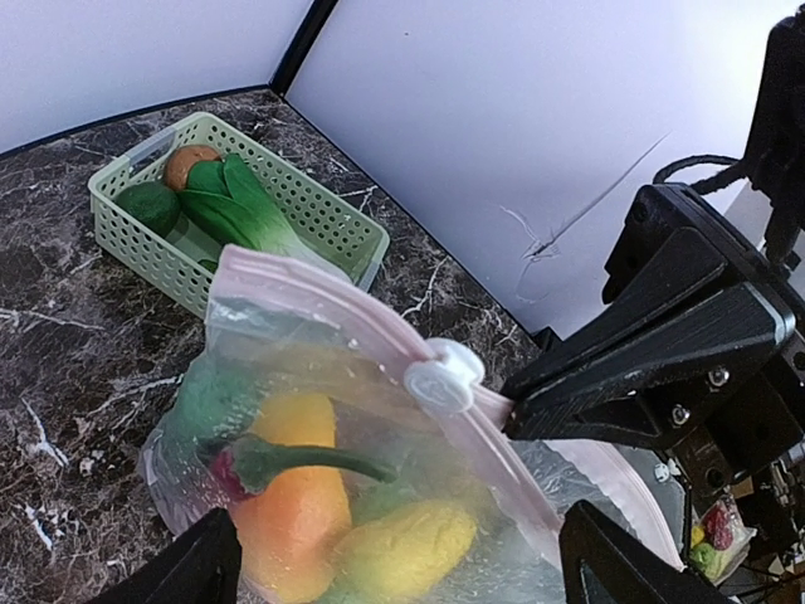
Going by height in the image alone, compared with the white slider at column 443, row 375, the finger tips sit lower.
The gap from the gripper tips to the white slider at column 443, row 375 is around 0.04 metres.
